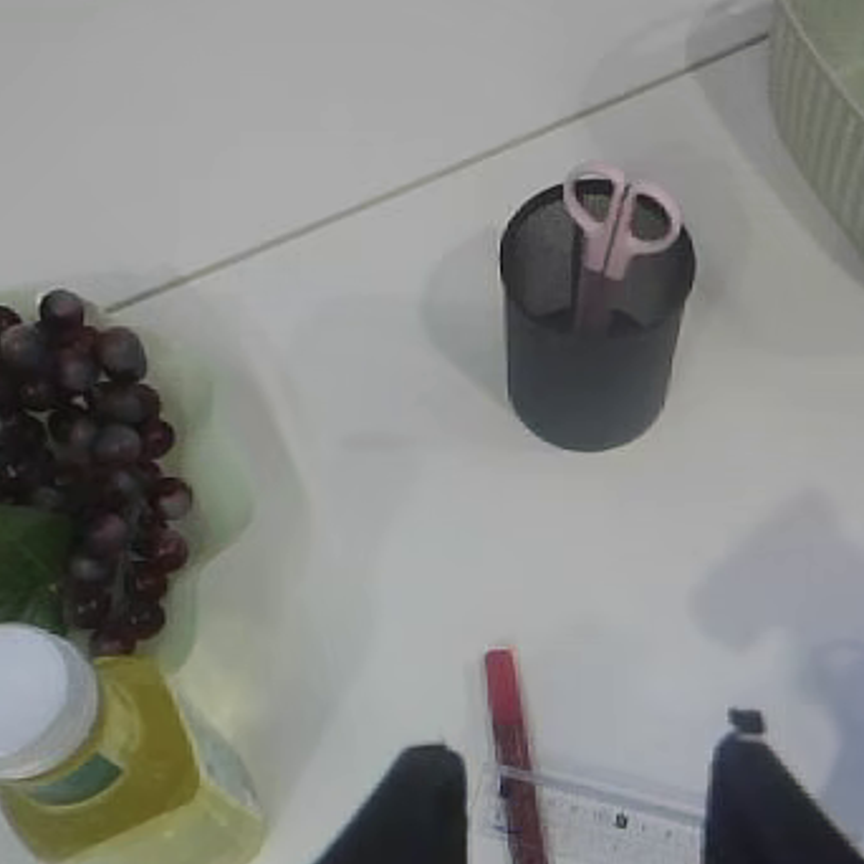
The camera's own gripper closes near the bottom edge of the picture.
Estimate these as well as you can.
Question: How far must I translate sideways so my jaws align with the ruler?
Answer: 1.2 centimeters to the right.

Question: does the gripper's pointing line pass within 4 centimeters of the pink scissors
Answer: Yes.

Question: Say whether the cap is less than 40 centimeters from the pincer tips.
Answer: Yes.

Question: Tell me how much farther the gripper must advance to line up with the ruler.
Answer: ~34.1 centimeters.

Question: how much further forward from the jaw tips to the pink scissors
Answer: ~44.8 centimeters.

